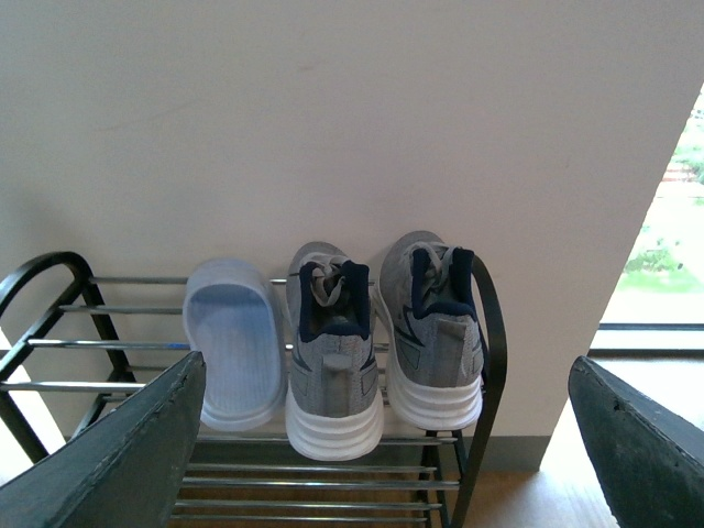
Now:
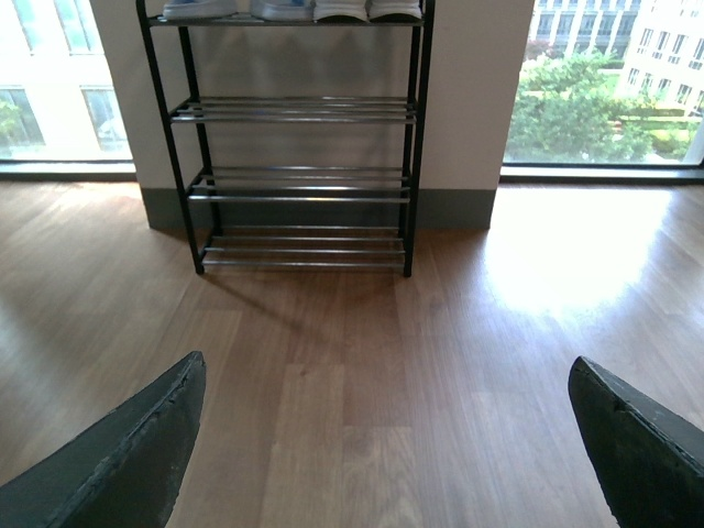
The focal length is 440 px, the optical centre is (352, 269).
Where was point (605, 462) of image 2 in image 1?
on the gripper
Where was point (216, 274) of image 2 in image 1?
hidden
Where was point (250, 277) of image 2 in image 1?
hidden
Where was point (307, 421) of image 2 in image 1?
hidden
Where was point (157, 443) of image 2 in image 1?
on the gripper
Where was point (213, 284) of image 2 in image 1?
hidden
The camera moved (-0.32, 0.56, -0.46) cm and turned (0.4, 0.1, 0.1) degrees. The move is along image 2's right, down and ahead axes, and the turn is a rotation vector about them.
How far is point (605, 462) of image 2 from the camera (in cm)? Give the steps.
Match in image 1: it moves with the camera, so can't triangulate
Depth ≈ 8.6 cm
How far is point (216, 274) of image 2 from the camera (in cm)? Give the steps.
Match in image 1: hidden, so can't triangulate
Depth ≈ 103.6 cm
